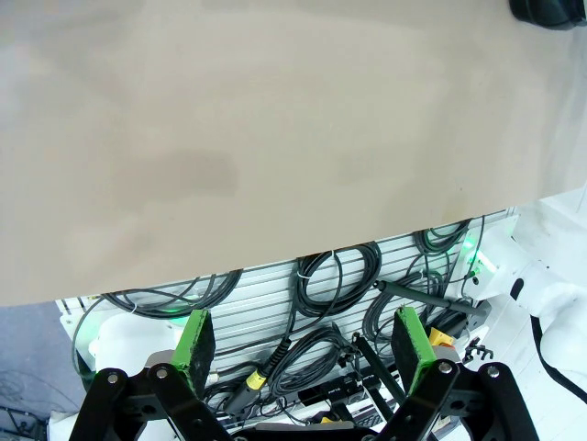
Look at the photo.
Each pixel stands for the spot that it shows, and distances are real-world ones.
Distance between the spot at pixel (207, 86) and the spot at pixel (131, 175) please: 9.3 cm
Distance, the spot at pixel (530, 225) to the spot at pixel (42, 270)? 212.4 cm
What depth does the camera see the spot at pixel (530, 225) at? 160.5 cm
